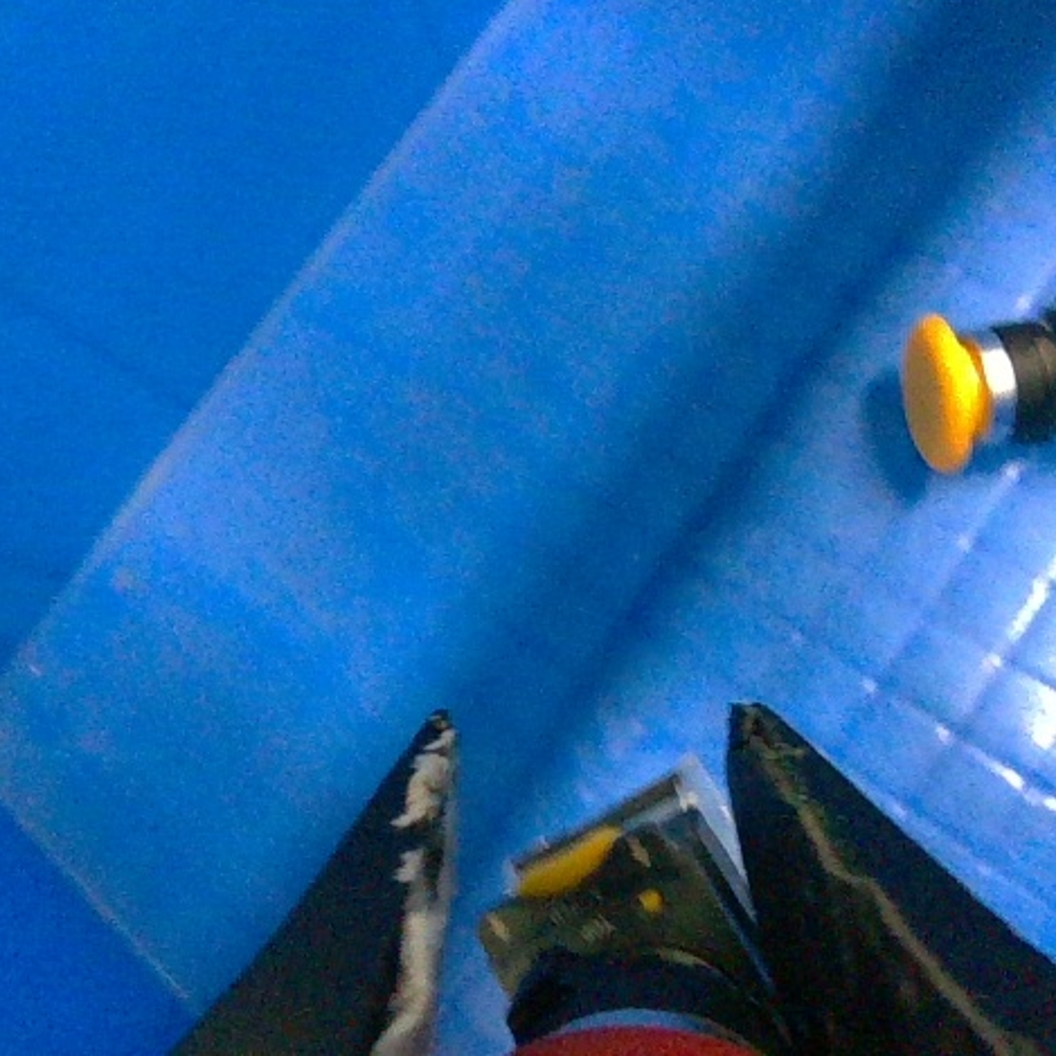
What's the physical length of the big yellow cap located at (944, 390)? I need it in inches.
1.4in end to end.
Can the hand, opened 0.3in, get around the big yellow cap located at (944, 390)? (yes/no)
No
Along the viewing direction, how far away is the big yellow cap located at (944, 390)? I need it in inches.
The depth is 8.3in.
